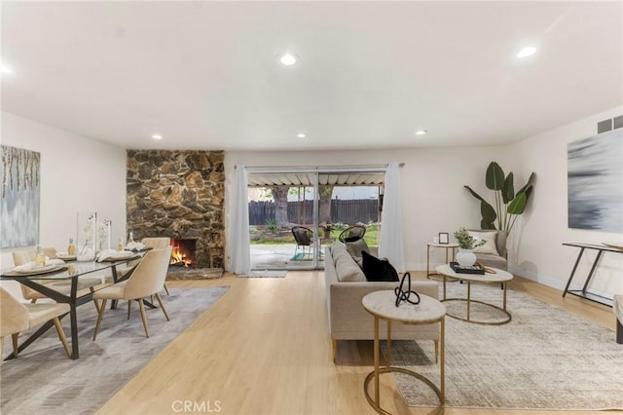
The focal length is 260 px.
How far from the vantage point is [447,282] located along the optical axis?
4.51 m

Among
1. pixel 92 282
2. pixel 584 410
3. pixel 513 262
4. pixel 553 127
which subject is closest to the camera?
pixel 584 410

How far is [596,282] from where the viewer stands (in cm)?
355

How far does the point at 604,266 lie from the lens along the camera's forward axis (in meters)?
3.45

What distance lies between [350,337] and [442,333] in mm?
788

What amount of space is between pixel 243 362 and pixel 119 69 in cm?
270

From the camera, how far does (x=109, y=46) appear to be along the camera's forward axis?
1.90 m

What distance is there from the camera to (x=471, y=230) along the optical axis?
15.8 feet

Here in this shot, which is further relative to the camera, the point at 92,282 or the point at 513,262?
the point at 513,262

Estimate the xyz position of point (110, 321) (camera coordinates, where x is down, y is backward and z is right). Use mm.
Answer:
(1317, -3018, -2314)

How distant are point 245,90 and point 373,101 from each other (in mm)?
1386

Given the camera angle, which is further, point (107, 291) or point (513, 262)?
point (513, 262)

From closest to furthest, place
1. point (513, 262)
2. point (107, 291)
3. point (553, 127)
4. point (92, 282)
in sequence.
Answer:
point (107, 291) → point (92, 282) → point (553, 127) → point (513, 262)

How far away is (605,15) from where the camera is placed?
5.35 ft

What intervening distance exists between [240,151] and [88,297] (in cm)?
361

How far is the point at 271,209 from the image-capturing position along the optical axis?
6.05m

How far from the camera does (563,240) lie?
3.98 m

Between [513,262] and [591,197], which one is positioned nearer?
[591,197]

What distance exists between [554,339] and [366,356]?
186 centimetres

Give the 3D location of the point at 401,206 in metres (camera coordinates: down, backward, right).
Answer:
(-0.03, -5.28, 1.81)

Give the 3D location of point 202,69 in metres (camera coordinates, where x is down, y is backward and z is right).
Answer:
(-1.18, -2.24, -0.93)

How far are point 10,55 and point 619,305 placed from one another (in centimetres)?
549

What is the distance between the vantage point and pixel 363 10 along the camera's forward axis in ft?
5.13
